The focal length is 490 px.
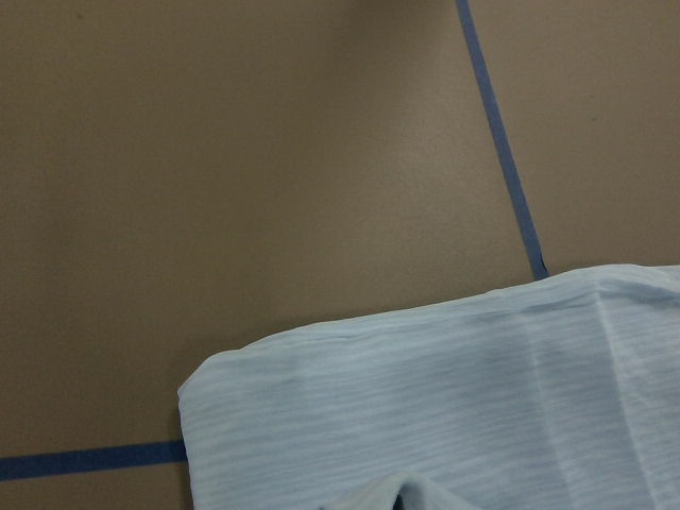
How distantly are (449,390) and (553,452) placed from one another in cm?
6.0

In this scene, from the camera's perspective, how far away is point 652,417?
10.44 inches

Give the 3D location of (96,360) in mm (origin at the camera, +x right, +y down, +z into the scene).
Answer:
(-126, 53, 254)

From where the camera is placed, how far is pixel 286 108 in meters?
0.328

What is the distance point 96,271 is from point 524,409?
0.797 ft

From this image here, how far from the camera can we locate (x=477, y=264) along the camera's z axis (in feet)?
0.977

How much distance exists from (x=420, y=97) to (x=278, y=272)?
0.162m

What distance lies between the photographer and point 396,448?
0.811ft

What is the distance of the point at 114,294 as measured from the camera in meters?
0.268

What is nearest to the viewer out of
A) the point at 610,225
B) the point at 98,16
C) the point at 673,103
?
the point at 610,225

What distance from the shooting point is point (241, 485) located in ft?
0.762

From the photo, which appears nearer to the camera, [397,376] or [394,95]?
[397,376]

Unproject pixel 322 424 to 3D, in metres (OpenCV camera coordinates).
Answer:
(-0.009, 0.082, 0.244)

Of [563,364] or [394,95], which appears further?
[394,95]

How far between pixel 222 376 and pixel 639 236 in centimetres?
27.0

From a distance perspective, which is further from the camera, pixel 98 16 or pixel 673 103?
pixel 673 103

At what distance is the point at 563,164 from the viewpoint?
13.12 inches

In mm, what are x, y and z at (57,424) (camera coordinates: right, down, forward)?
(-138, 82, 241)

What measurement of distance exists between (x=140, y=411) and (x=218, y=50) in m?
0.240

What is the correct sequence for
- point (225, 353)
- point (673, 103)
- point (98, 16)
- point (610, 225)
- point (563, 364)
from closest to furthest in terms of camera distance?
point (225, 353) < point (563, 364) < point (610, 225) < point (98, 16) < point (673, 103)

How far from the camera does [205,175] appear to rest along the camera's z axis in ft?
0.992

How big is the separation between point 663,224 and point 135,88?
0.356 meters

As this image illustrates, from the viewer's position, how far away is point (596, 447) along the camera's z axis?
0.845 feet
